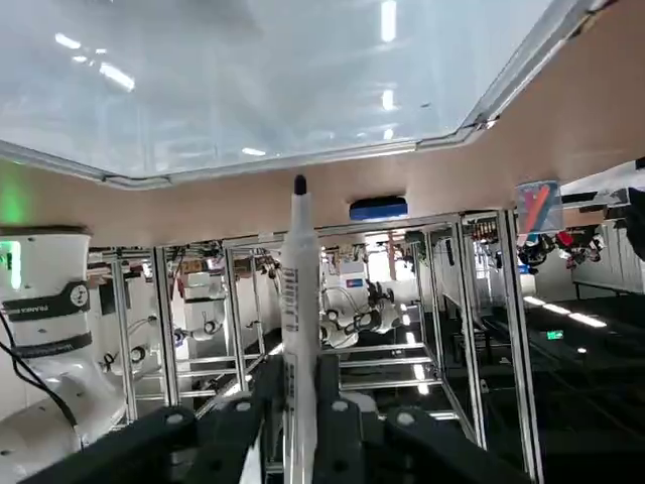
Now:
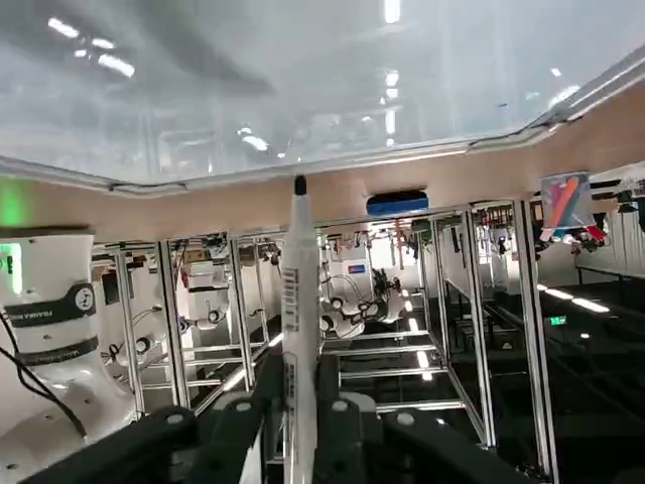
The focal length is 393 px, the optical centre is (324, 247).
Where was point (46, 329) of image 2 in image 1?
[42, 323]
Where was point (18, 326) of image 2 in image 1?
[15, 320]
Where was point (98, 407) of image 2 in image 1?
[90, 401]
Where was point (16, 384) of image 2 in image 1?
[12, 376]
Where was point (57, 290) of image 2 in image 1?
[54, 287]
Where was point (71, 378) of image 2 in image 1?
[64, 372]
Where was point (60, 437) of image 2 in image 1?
[53, 428]
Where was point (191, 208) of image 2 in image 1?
[182, 208]
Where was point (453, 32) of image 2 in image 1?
[354, 43]
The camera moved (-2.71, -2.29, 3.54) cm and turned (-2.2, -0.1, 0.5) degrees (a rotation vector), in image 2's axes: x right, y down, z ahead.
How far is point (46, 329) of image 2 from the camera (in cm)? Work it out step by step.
Same point in image 1: (42, 323)
Lens distortion: small
With the camera's turn undone = (42, 323) rotated by (2.2, 0.1, -0.5) degrees = (46, 310)
Disparity in y = 310 - 329 = -19 px
Pixels from centre = 310 - 247 = 63 px
Depth = (focal length * move down - pixels from centre * move ahead) / disparity = (393 * (-2.29) - 63 * 3.54) / (-19) = (-899.97 - 223.02) / (-19) = -1122.99 / (-19) = 59.1 cm
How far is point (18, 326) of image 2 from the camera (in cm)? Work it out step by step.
Same point in image 1: (15, 320)
Lens distortion: small
With the camera's turn undone = (15, 320) rotated by (2.2, 0.1, -0.5) degrees = (19, 307)
Disparity in y = 307 - 326 = -19 px
Pixels from centre = 307 - 247 = 60 px
Depth = (focal length * move down - pixels from centre * move ahead) / disparity = (393 * (-2.29) - 60 * 3.54) / (-19) = (-899.97 - 212.4) / (-19) = -1112.37 / (-19) = 58.5 cm
